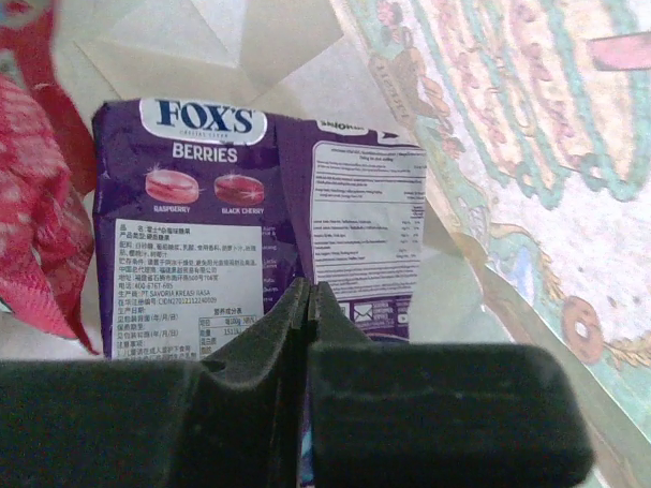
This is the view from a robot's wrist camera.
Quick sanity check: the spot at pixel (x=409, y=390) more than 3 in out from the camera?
No
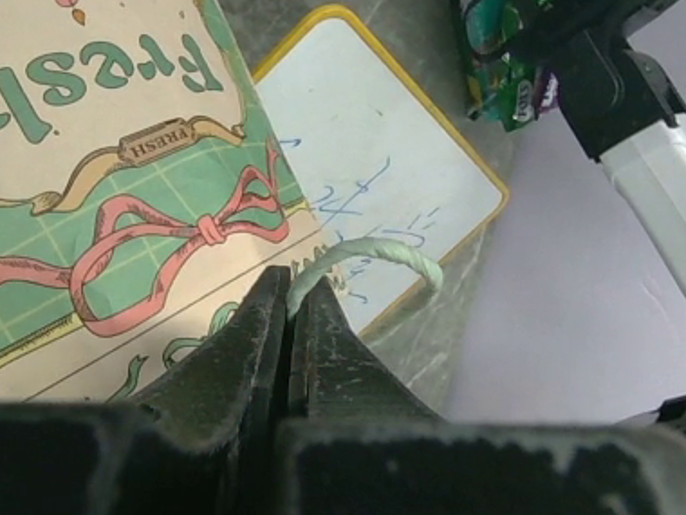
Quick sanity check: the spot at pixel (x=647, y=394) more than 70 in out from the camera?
No
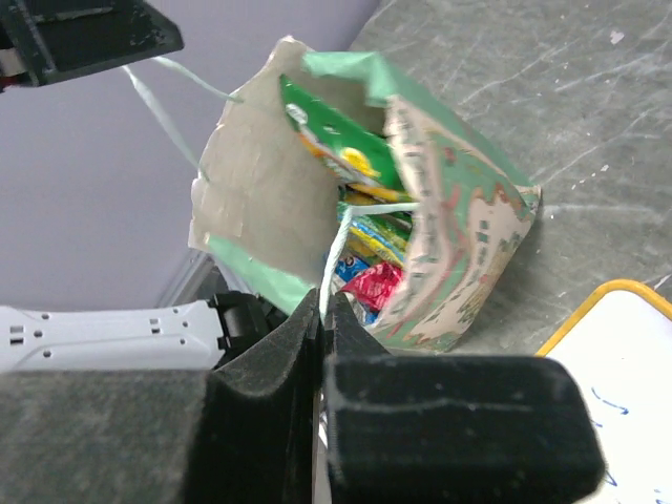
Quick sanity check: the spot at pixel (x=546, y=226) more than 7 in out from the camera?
Yes
